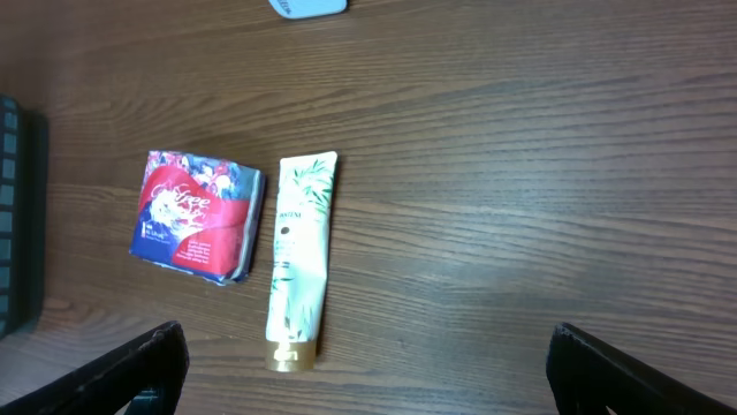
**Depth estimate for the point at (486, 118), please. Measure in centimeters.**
about 35.3 centimeters

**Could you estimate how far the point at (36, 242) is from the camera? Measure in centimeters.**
about 53.2 centimeters

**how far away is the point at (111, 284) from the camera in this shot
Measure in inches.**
about 19.1 inches

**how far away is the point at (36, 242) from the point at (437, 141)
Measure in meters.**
about 0.579 meters

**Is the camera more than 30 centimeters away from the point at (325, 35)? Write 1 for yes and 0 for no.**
1

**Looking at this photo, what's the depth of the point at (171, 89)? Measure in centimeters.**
about 49.5 centimeters

